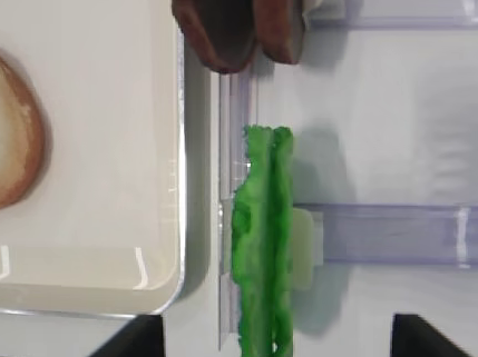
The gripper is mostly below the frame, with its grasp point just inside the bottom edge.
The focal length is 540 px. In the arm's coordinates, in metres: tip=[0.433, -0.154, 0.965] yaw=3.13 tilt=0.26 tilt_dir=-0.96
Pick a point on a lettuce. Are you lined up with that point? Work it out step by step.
Lettuce: pixel (263, 257)
Going straight down, the gripper lands at: (320, 243)
Offset right in the image ≈ -0.016 m
Offset up in the image ≈ 0.006 m (measured in the arm's xy plane; from this camera angle, the point appears below the landing spot)
Image right, in the arm's axes = (cos(yaw), sin(yaw)) = (cos(3.13), sin(3.13)) = (-1.000, 0.012)
Image up, in the arm's axes = (-sin(yaw), cos(yaw)) = (-0.012, -1.000)
Move = offset right × image right + offset up × image up = -0.016 × (-1.000, 0.012) + 0.006 × (-0.012, -1.000) = (0.016, -0.006) m
Goal = tip + move = (0.433, -0.154) + (0.016, -0.006) = (0.449, -0.160) m
Length of the move = √(0.016² + (-0.006)²) = 0.017 m
Lined up (within 0.02 m)? 0.017 < 0.02, so yes
